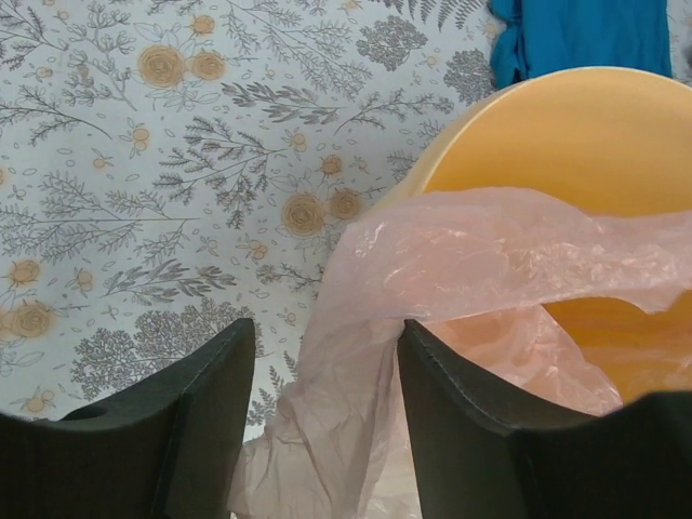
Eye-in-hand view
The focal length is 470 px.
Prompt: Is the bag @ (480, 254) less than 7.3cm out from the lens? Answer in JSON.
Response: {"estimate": false}

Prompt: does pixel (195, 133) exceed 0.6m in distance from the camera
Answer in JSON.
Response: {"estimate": false}

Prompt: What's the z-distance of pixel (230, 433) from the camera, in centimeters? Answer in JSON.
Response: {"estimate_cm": 10.8}

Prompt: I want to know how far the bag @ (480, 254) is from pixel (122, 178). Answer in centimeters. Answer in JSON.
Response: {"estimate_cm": 33.4}

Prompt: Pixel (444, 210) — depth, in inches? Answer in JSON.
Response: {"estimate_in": 6.4}

